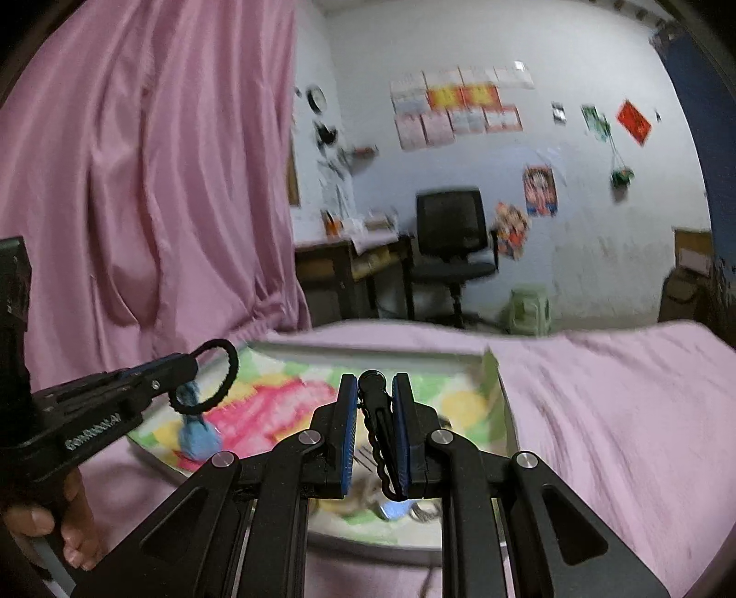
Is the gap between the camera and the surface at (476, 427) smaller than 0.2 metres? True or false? false
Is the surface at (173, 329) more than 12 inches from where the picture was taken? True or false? true
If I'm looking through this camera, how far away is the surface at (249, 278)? The camera is 851 millimetres from the surface at (249, 278).
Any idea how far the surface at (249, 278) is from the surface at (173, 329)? roughly 351 millimetres
